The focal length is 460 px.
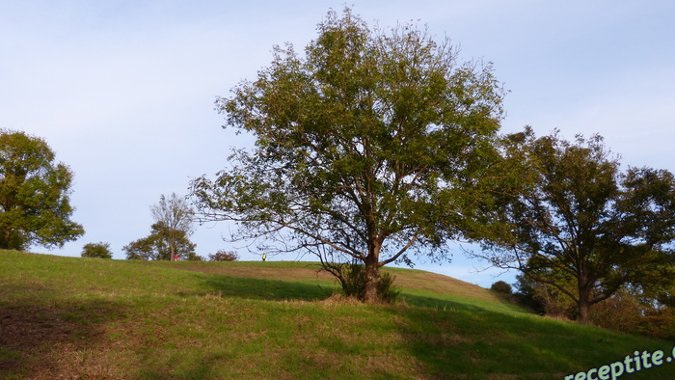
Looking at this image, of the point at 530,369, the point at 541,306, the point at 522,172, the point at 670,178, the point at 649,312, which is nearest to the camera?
the point at 530,369

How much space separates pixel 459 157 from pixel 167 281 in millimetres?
23165

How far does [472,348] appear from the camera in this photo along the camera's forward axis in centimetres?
1592

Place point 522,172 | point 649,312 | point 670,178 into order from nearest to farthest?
point 522,172 → point 670,178 → point 649,312

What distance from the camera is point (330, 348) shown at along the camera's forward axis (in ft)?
46.8

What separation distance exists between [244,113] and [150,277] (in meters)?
18.4

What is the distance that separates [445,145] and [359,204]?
465 centimetres

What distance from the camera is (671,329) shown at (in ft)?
79.1

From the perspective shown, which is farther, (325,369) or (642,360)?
(642,360)

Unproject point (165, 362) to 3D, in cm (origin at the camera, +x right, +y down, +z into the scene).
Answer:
(-445, 445, 1204)

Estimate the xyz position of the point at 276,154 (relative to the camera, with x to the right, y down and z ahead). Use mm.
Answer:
(-2754, -1598, 20860)

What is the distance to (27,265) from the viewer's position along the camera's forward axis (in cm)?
3093

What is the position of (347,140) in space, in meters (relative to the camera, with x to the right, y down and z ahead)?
(0.45, -2.17, 19.97)

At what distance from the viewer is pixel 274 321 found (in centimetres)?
1586

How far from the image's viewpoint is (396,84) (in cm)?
2010

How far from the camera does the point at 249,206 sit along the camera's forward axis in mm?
19650

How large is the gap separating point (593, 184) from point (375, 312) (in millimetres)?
17409

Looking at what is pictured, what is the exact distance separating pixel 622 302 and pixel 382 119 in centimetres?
3355

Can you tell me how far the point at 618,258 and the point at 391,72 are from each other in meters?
19.2

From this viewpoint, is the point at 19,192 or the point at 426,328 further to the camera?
the point at 19,192

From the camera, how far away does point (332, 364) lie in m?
13.2

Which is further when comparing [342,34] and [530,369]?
[342,34]

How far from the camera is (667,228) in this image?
86.7 feet
